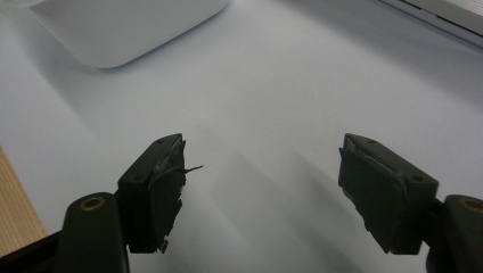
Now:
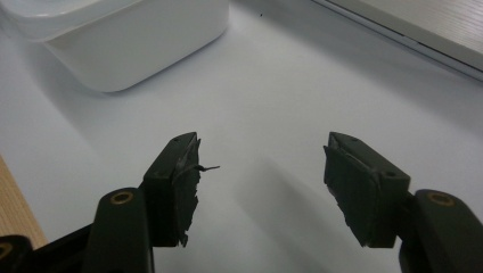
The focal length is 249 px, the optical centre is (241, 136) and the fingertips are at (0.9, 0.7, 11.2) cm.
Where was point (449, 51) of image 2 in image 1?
[472, 25]
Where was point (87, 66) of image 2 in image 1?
[78, 38]
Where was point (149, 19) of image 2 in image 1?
out of view
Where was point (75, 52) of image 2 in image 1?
[65, 22]
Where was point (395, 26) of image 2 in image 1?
out of view
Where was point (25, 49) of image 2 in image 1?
[18, 21]
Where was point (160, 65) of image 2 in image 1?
[156, 40]
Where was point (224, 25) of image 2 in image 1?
[226, 0]
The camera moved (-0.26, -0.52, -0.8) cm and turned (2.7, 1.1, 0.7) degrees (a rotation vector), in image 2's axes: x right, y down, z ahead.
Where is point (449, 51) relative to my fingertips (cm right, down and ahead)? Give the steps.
Match in image 1: (472, 25)
Lens distortion: small
Corrected for the turn = (472, 25) rotated by (-2.7, -1.1, -0.7) degrees = (458, 38)
Disparity in y = 38 − 51 = -13 px
Pixels from centre = 38 − 136 = -98 px
Depth = (focal length × move down − pixels from centre × move ahead) ÷ disparity = (249 × (-0.52) − (-98) × (-0.8)) ÷ (-13) = (-129.48 − 78.4) ÷ (-13) = -207.88 ÷ (-13) = 16.0 cm
Right of the camera ≈ 13.6 cm
Down from the camera ≈ -5.5 cm
Offset = (right, down, depth) − fingertips = (13.6, -5.5, 16.0) − (0.9, 0.7, 11.2) = (12.7, -6.2, 4.8) cm
Between the fingers? no
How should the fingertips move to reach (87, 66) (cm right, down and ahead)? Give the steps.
Match in image 1: (78, 38)
Lens distortion: small
Corrected for the turn = (78, 38) rotated by (-2.7, -1.1, -0.7) degrees = (73, 52)
Disparity in x = 73 − 87 = -14 px
Pixels from centre = 73 − 241 = -168 px
Depth = (focal length × move right − pixels from centre × move ahead) ÷ disparity = (249 × (-0.26) − (-168) × (-0.8)) ÷ (-14) = (-64.74 − 134.4) ÷ (-14) = -199.14 ÷ (-14) = 14.2 cm
Right of the camera = (x − centre x) × depth ÷ focal length = (87 − 241) × 14.2 ÷ 249 = -8.8 cm
Down from the camera = (y − centre y) × depth ÷ focal length = (66 − 136) × 14.2 ÷ 249 = -4.0 cm
Offset = (right, down, depth) − fingertips = (-8.8, -4.0, 14.2) − (0.9, 0.7, 11.2) = (-9.7, -4.7, 3.0) cm
Between the fingers? no
